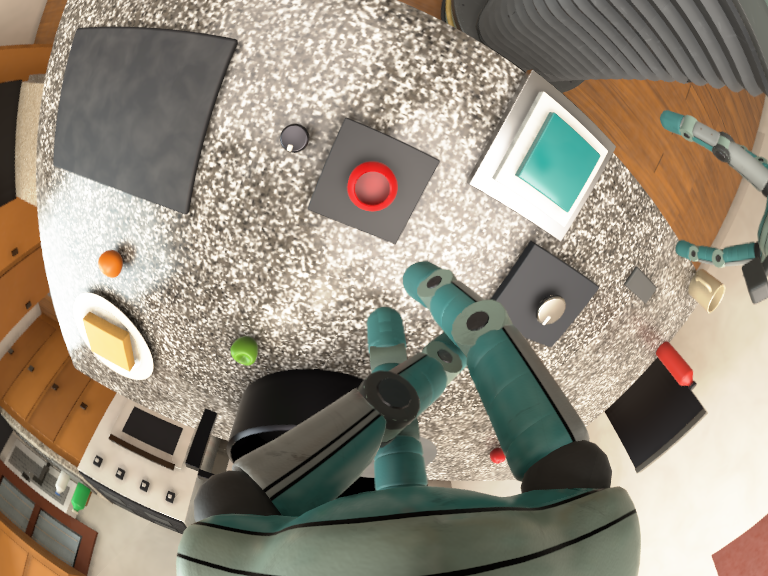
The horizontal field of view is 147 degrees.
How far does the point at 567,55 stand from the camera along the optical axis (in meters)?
0.45

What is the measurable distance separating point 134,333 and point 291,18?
63.2 cm

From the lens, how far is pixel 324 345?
1.714ft

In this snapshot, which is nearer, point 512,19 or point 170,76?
point 170,76

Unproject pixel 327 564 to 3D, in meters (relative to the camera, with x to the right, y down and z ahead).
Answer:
(-0.005, 0.026, 0.019)

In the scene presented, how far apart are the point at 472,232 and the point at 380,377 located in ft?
1.25

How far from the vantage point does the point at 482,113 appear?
33.1cm

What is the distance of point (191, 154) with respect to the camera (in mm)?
321

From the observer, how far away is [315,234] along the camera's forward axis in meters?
0.41

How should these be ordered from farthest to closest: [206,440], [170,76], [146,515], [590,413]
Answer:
1. [146,515]
2. [590,413]
3. [206,440]
4. [170,76]

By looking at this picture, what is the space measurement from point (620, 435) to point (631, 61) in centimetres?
156.9

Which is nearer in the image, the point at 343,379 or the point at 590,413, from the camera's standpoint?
the point at 343,379

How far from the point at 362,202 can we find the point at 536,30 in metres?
0.59

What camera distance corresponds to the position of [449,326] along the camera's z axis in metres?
0.09

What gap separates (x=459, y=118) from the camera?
0.34 metres

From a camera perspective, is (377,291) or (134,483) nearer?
(377,291)

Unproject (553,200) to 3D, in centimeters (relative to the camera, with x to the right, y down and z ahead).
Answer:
(23.3, -12.0, 35.5)

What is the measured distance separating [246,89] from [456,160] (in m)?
0.29

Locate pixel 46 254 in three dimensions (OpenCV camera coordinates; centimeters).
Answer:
(-77.6, -7.7, 36.6)

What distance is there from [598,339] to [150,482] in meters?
2.05

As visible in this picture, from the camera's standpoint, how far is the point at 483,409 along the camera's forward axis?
668mm

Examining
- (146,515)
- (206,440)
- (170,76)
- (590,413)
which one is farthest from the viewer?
(146,515)

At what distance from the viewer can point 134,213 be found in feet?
1.19
